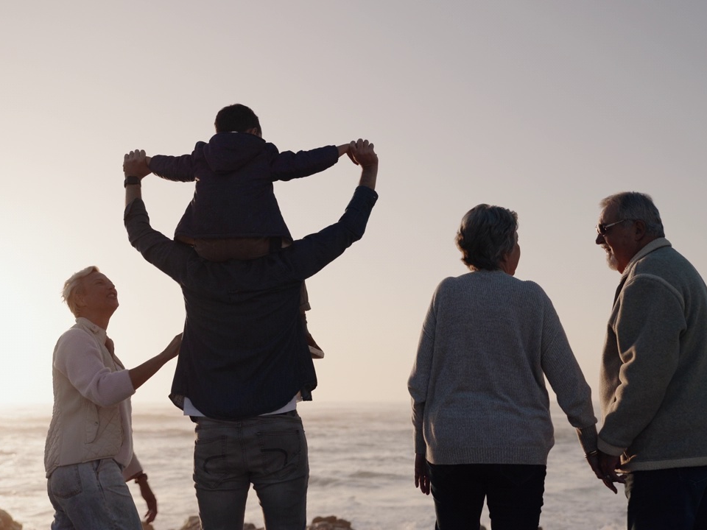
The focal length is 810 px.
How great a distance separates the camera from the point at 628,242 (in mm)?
3707

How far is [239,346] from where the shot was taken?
9.26 ft

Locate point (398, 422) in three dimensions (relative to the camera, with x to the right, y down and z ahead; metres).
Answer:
(2.45, 8.57, 44.16)

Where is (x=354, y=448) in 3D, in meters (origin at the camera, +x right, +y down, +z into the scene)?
(0.03, 6.43, 28.43)

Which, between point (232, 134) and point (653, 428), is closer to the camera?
point (232, 134)

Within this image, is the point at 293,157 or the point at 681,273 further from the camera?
the point at 681,273

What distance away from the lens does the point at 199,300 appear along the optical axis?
289 centimetres

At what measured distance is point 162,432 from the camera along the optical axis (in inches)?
1399

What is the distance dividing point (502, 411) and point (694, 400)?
824mm

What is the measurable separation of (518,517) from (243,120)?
185 centimetres

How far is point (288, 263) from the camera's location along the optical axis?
2.81 meters

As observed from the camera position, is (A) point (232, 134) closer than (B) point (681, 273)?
Yes

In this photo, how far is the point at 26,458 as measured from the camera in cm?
2592

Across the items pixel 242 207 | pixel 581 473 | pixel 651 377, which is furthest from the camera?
pixel 581 473

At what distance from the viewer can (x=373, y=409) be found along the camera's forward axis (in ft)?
210

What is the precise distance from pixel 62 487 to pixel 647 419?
2.46 metres

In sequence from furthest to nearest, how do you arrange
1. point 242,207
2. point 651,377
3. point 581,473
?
point 581,473 > point 651,377 > point 242,207

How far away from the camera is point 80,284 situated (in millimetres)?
3873

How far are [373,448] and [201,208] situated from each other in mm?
26415

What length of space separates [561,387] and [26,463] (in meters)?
24.3

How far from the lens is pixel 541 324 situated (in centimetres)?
336

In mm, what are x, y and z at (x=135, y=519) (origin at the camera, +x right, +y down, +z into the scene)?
(-950, 1106, 3512)

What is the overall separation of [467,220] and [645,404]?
3.46ft
